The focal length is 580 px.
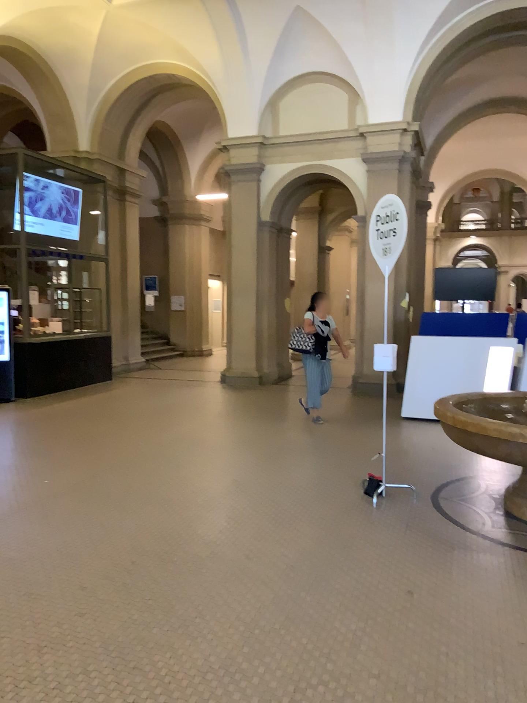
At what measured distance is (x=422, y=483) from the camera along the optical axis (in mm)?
4859

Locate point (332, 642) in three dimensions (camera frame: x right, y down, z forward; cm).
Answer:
(33, 140, 273)

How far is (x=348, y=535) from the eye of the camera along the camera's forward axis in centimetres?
392

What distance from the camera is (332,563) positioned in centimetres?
352

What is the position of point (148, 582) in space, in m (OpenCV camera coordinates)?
(-0.64, 1.33, 3.27)

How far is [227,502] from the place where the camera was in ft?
14.9

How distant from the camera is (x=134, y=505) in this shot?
4449mm

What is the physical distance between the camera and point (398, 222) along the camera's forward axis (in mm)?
4598

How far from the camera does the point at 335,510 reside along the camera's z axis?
4363mm

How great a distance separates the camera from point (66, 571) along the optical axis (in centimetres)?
339

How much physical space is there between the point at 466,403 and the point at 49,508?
321 centimetres

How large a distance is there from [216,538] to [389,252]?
2530 millimetres

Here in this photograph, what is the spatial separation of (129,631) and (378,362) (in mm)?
2706

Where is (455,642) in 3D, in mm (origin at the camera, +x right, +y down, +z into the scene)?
(905, 1398, 2732)

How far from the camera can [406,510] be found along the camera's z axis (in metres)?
4.34

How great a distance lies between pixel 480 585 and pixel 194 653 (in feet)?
5.46

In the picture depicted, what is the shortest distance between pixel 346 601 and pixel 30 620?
1.60m
